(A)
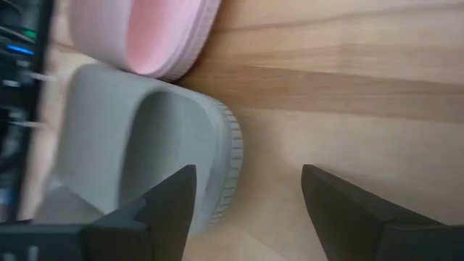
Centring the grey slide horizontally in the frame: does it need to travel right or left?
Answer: Right
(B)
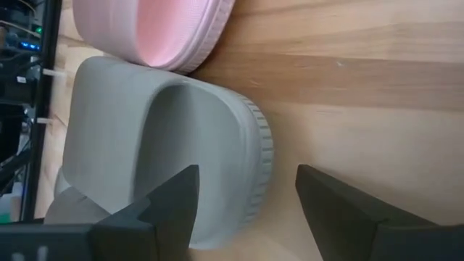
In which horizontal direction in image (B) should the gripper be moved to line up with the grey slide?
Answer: Left
